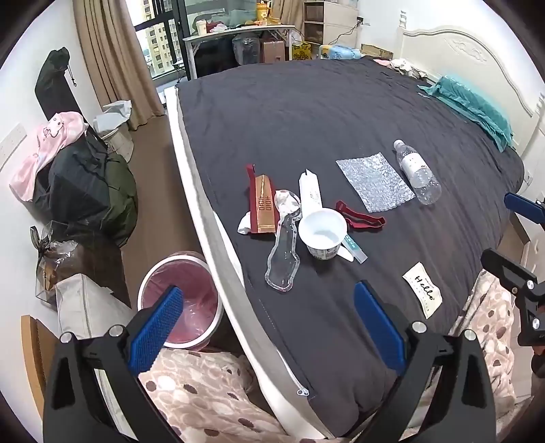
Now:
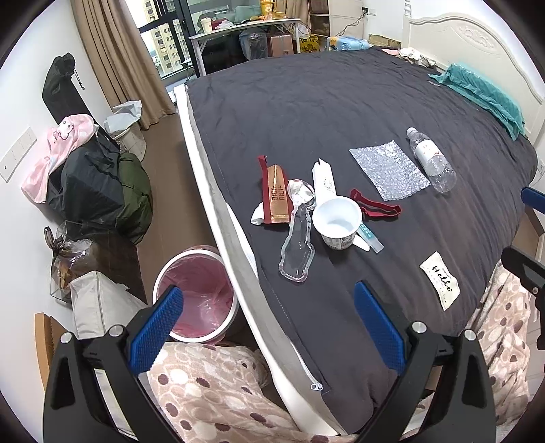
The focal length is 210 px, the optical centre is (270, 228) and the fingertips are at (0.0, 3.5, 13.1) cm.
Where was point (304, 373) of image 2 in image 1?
[290, 379]
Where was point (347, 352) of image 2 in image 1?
[332, 358]
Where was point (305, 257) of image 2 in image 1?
[290, 266]
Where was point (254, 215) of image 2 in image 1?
[241, 225]
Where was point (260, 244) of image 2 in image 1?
[247, 253]
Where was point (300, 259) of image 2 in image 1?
[285, 268]
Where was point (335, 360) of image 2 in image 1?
[320, 366]
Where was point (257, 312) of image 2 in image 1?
[243, 319]
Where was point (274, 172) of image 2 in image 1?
[262, 182]
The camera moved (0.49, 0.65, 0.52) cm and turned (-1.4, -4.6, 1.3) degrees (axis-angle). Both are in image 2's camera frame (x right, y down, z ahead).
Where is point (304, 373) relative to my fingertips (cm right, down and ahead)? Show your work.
Match in image 1: (290, 379)
Lens distortion: too large to triangulate
Estimated depth: about 20.4 cm
Right of the camera: about 4.1 cm
Down from the camera: about 17.2 cm
From the fingertips = (right, down, depth) - fingertips = (4.1, 17.2, 20.4) - (0.0, 3.5, 13.1) = (4.1, 13.7, 7.3) cm
Would closing now pinch that exact spot? no
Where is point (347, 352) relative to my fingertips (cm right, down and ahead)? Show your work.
Match in image 1: (332, 358)
Lens distortion: too large to triangulate
Estimated depth: about 21.4 cm
Right of the camera: about 9.5 cm
Down from the camera: about 15.2 cm
From the fingertips = (right, down, depth) - fingertips = (9.5, 15.2, 21.4) - (0.0, 3.5, 13.1) = (9.5, 11.7, 8.3) cm
Would closing now pinch that exact spot? no
